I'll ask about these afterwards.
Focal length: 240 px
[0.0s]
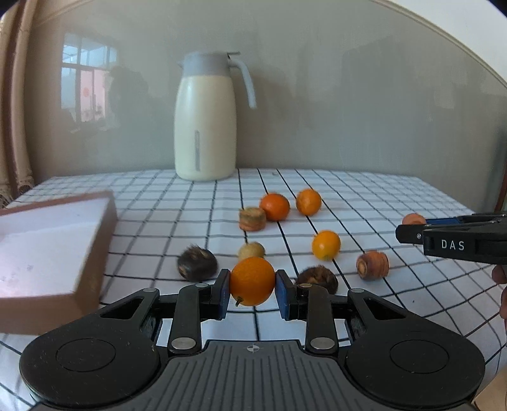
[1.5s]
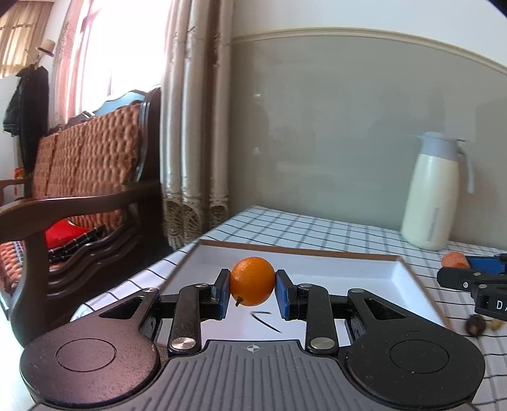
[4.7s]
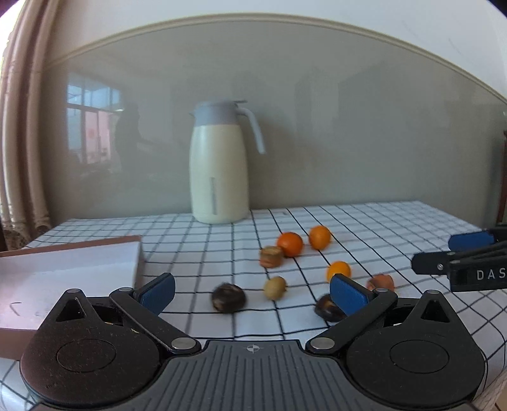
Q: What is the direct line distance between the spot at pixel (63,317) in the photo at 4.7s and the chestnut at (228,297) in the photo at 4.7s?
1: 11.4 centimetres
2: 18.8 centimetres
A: 2
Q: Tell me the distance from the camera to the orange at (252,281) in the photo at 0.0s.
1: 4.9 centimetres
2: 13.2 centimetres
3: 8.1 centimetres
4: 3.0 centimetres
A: 2
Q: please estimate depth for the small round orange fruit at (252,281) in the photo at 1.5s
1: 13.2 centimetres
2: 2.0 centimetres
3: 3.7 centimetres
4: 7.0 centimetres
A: 1
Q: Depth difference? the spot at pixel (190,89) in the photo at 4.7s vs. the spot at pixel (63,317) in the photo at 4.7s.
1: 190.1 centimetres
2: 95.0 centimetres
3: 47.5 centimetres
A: 3
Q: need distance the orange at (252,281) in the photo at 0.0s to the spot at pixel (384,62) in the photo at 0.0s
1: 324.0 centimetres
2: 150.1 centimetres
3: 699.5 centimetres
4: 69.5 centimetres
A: 4
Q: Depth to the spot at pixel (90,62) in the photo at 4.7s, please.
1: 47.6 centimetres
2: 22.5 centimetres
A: 1
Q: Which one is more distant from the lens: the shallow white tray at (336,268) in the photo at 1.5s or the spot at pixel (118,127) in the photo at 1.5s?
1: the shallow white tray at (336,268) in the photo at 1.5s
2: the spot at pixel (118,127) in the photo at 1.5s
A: 2
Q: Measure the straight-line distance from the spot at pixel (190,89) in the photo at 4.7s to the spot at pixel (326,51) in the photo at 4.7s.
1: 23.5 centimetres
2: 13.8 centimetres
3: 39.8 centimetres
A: 3
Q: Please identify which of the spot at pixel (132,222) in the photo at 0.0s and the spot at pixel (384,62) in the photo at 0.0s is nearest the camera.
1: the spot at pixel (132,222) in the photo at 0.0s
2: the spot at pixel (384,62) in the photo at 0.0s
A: 1
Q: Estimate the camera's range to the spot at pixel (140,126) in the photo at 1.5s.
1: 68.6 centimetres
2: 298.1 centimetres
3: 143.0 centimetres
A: 1
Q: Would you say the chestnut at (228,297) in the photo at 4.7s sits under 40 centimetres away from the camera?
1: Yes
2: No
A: 1
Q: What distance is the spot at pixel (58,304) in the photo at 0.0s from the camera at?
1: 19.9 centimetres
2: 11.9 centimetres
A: 2
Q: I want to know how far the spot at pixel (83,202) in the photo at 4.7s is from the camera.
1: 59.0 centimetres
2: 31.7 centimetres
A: 1
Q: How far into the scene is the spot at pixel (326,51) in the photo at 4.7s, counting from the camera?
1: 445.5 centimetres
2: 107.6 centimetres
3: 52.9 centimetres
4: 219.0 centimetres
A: 3
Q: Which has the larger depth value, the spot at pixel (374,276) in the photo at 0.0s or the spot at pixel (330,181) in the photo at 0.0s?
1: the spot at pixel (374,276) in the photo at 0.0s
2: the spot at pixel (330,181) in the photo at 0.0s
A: 2
